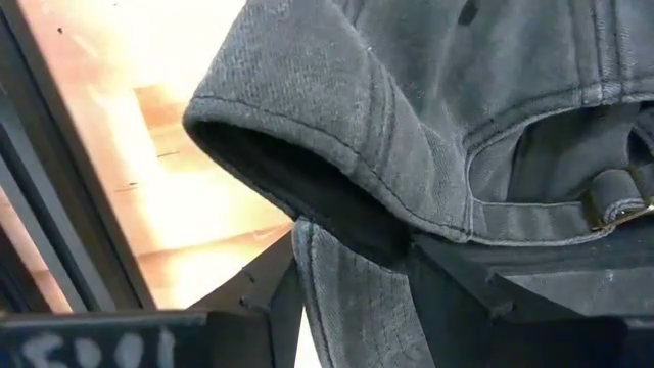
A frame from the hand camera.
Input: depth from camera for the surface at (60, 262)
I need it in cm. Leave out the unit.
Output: 14.2
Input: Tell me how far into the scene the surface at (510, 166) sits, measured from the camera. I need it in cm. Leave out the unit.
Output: 13.4
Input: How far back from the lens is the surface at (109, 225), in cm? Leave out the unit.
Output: 14.8
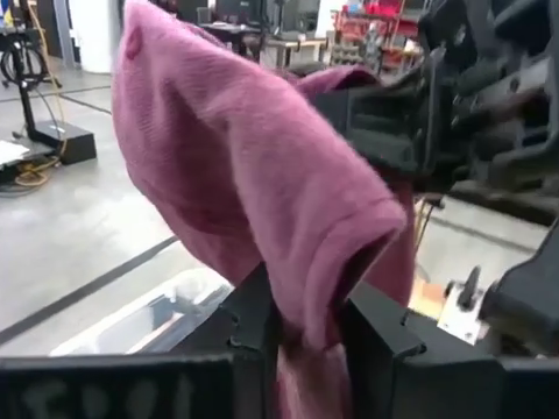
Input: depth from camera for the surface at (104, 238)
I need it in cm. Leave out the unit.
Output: 224.8
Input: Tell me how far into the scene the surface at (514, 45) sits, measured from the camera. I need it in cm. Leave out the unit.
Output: 15.5
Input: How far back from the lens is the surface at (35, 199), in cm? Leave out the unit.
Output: 255.5
